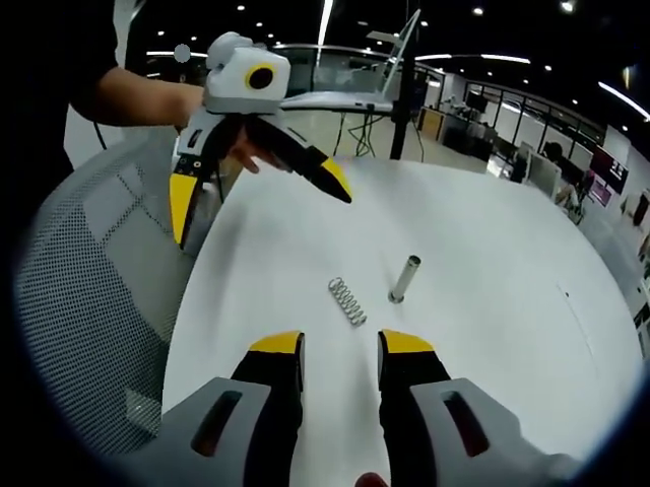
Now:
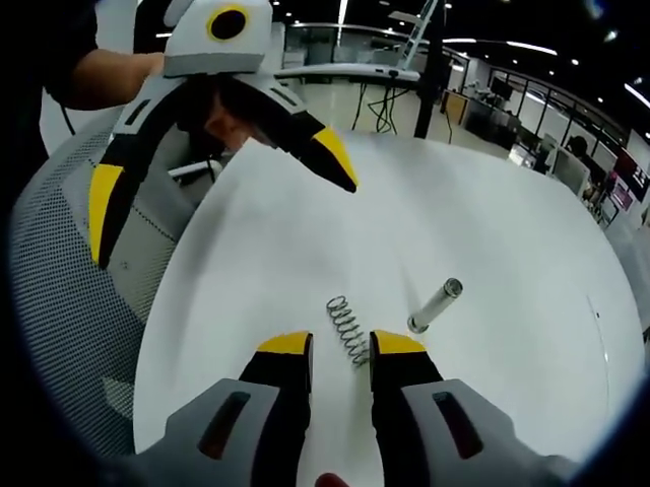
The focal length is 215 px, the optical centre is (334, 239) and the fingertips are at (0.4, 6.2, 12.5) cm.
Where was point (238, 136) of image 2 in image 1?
[254, 161]
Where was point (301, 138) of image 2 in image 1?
[311, 165]
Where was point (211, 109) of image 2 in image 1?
[237, 139]
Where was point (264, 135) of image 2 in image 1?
[282, 162]
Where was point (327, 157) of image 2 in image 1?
[331, 180]
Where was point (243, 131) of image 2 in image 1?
[260, 158]
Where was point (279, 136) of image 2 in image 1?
[294, 163]
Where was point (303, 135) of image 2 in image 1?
[313, 163]
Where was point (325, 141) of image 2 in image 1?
[330, 168]
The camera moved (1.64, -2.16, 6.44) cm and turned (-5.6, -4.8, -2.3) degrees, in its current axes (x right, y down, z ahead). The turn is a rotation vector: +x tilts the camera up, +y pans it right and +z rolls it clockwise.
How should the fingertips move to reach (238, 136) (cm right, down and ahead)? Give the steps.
Match in image 1: (254, 161)
Lens distortion: too large to triangulate
Depth ~ 17.5 cm
Right of the camera ~ -9.2 cm
Down from the camera ~ -10.0 cm
Offset = (right, down, depth) - fingertips = (-9.2, -10.0, 17.5) - (0.4, 6.2, 12.5) = (-9.6, -16.2, 5.0) cm
Would the fingertips close on that exact spot? no
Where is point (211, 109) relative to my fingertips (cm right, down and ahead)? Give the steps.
Match in image 1: (237, 139)
Lens distortion: too large to triangulate
Depth ~ 13.5 cm
Right of the camera ~ -10.4 cm
Down from the camera ~ -11.1 cm
Offset = (right, down, depth) - fingertips = (-10.4, -11.1, 13.5) - (0.4, 6.2, 12.5) = (-10.8, -17.3, 1.0) cm
Would the fingertips close on that exact spot? no
